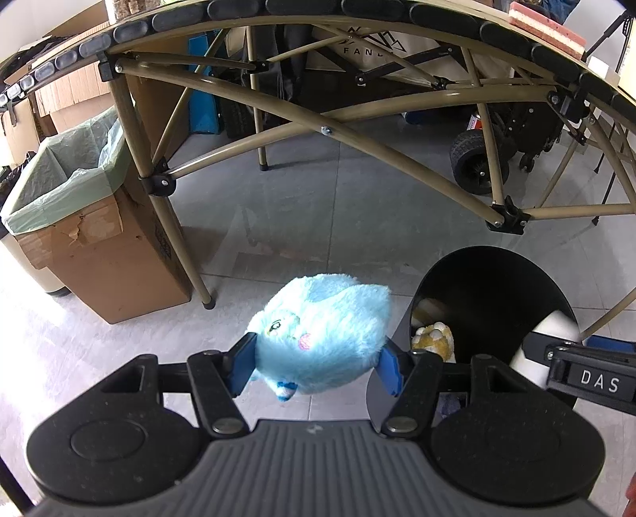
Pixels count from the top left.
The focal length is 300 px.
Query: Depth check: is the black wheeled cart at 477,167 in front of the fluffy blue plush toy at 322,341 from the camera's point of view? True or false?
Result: false
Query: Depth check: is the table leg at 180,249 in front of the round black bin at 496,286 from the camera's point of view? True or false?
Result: false
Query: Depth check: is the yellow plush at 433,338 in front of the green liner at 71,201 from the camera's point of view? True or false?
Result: false
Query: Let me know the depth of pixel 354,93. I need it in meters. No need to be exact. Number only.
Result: 1.10
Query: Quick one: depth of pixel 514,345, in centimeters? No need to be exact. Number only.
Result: 34
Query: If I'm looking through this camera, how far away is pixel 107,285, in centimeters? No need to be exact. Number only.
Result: 43
